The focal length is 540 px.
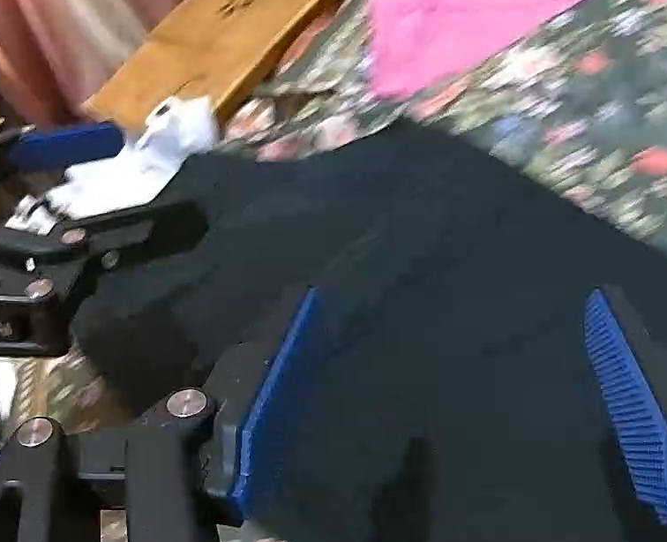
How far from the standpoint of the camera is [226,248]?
0.356 m

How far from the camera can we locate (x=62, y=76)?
149.5 centimetres

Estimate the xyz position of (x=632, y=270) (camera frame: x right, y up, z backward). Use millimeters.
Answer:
(139, -4, -230)

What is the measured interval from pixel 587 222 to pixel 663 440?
20.8cm

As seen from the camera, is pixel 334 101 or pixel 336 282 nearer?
pixel 336 282

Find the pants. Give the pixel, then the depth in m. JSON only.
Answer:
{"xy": [468, 286], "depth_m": 0.259}

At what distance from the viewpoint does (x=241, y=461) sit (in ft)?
0.252

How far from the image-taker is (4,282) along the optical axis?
12.7 centimetres

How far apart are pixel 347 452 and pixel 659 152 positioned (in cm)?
26.0

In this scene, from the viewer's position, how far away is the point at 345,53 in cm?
55.0

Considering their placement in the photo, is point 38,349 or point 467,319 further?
point 467,319

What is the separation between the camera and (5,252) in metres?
0.136

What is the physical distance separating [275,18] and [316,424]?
64.0 cm

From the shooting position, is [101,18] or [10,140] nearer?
[10,140]

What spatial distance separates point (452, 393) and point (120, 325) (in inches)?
8.73

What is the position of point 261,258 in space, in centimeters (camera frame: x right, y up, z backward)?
(-4.4, 0.7, -33.5)

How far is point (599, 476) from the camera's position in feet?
0.602

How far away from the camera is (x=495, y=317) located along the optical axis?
0.801ft
